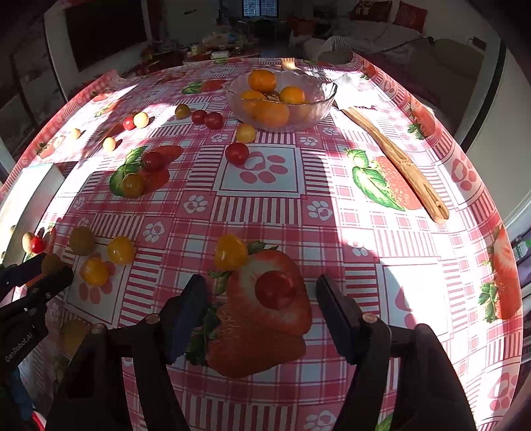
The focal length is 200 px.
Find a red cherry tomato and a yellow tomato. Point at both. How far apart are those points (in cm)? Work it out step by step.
Red cherry tomato: pixel (275, 289), depth ≈ 10.2 cm
Yellow tomato: pixel (230, 251), depth ≈ 11.6 cm
Difference in the image plane ≈ 3.1 cm
Depth difference = 11.6 − 10.2 = 1.4 cm
Total distance = √(difference in the image plane² + depth difference²) = √(3.1² + 1.4²) = 3.4 cm
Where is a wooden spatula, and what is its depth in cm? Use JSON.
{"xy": [395, 159], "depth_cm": 17.8}
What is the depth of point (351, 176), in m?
0.171
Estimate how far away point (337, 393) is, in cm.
8.3
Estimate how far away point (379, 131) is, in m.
0.208
